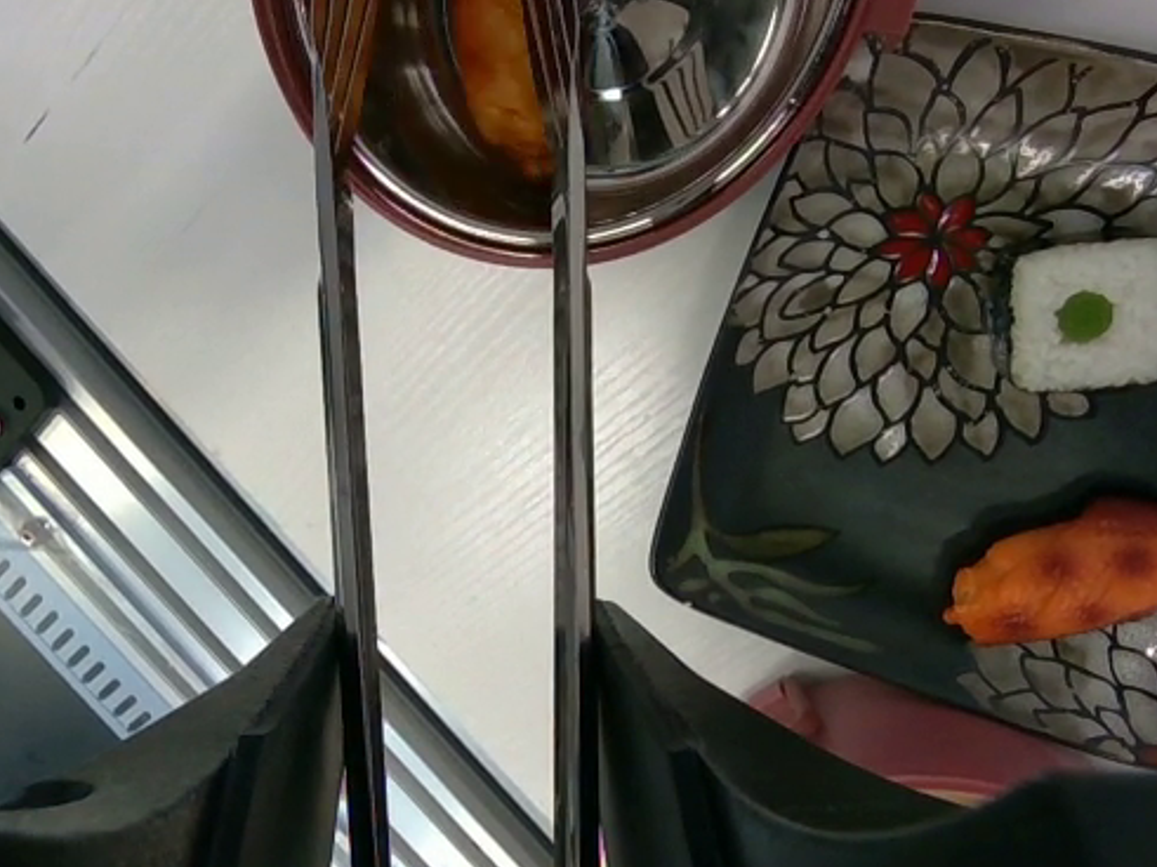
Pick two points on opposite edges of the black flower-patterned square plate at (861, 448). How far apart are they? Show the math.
Actual span ≈ 19.7 cm
Opposite edges: (925, 692), (1087, 45)
Span in pixels = sqrt((1087 - 925)^2 + (692 - 45)^2) = 667 px
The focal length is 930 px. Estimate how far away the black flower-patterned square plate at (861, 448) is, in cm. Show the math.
Depth = focal length * actual span / span in pixels = 930 * 19.7 / 667 = 27.5 cm
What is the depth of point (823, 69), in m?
0.19
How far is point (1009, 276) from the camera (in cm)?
25.7
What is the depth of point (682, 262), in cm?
30.5
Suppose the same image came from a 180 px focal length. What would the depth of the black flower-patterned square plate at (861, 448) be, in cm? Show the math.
Depth = focal length * actual span / span in pixels = 180 * 19.7 / 667 = 5.3 cm
